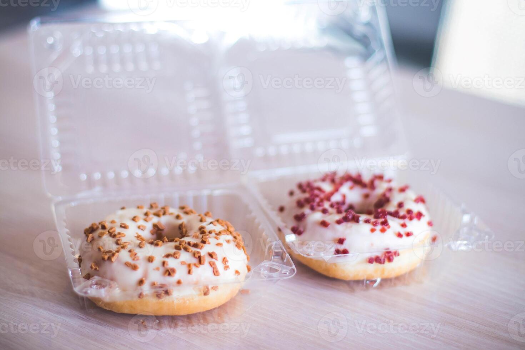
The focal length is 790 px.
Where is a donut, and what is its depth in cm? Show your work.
Location: (164, 260)
Endpoints: (79, 256), (249, 265)
Size in pixels = sqrt((249 - 79)**2 + (265 - 256)**2) = 170 px
Physical size ~ 8.9 cm
Depth = focal length * physical size / size in pixels = 790 * 8.9 / 170 = 41.4 cm
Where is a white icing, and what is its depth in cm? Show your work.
Location: (151, 269)
Endpoints: (82, 251), (246, 258)
Size in pixels = sqrt((246 - 82)**2 + (258 - 251)**2) = 164 px
Physical size ~ 8.5 cm
Depth = focal length * physical size / size in pixels = 790 * 8.5 / 164 = 40.9 cm
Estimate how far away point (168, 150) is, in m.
0.532
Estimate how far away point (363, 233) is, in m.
0.442
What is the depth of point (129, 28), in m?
0.530
